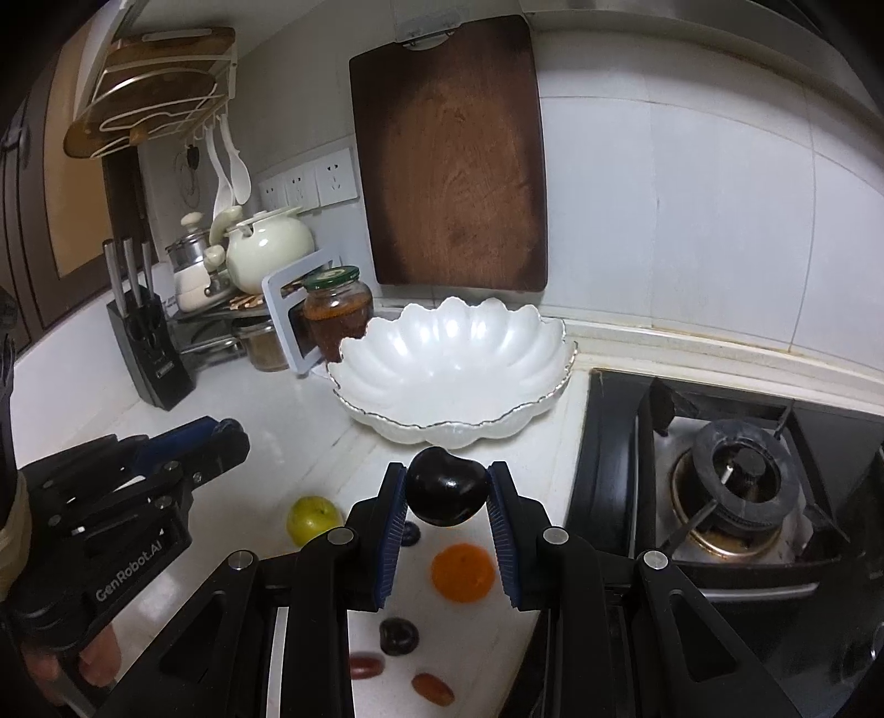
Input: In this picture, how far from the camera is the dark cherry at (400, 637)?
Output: 16.9 centimetres
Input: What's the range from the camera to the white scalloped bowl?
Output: 44.4 centimetres
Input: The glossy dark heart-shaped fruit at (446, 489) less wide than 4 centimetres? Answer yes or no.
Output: Yes
